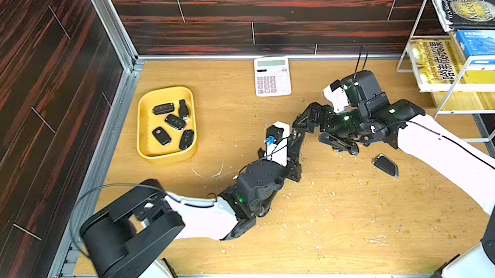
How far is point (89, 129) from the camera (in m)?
1.016
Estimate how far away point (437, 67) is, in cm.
94.5
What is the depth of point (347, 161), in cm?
98.3
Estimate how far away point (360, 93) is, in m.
0.656
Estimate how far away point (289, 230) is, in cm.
85.6
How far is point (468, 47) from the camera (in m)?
0.776
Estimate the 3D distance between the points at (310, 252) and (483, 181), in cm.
48.9
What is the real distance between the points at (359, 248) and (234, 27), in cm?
76.6
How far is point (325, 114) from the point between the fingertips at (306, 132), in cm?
11.0
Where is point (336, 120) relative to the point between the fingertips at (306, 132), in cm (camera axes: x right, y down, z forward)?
5.6, -3.6, -9.8
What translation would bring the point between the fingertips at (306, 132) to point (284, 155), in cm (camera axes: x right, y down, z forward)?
-5.5, 3.9, -9.8
